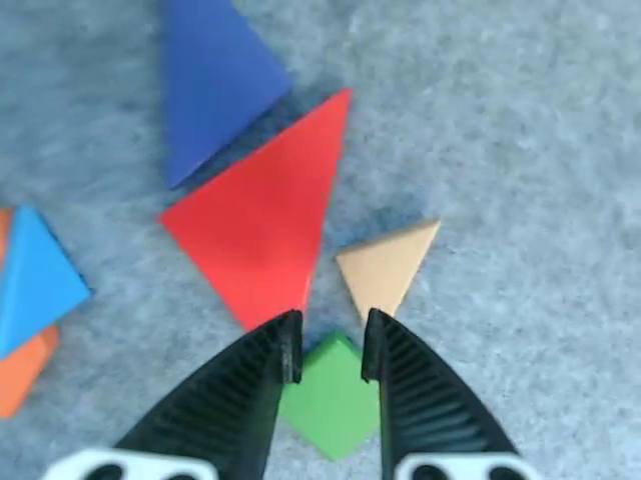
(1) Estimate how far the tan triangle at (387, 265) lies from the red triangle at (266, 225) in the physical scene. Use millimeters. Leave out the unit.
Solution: 38
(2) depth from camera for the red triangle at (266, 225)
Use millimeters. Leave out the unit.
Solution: 133
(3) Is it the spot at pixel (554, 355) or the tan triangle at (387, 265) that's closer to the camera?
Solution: tan triangle at (387, 265)
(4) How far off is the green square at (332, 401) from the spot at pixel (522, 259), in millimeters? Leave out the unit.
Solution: 79
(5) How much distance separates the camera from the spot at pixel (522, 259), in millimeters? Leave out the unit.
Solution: 148
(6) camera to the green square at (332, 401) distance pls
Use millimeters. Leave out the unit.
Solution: 152
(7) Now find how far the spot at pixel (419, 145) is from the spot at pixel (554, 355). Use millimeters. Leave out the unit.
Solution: 89
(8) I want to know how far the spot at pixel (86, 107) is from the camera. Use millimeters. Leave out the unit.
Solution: 132
